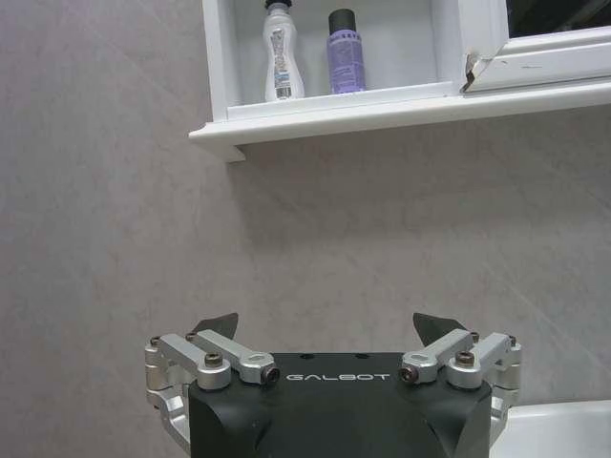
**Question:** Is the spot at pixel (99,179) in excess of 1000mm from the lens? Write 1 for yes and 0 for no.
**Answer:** 0

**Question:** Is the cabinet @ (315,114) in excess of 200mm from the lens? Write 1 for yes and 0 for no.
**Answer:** 1

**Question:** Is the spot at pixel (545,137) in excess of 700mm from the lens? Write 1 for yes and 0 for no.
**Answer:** 0

